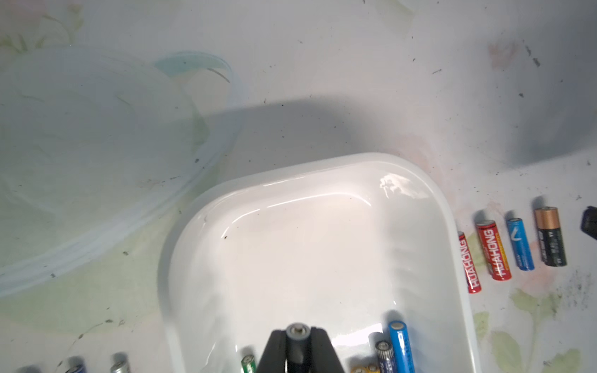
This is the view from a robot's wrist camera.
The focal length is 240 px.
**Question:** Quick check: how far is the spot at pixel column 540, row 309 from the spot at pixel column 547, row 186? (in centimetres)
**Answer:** around 10.5 cm

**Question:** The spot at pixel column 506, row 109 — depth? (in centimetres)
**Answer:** around 21.0 cm

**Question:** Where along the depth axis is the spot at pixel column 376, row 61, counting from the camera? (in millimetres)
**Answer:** around 197 mm

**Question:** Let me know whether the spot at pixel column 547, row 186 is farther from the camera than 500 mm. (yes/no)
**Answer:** no

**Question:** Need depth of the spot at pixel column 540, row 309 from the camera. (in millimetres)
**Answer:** around 213 mm

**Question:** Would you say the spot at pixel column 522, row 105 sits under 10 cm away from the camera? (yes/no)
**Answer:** no

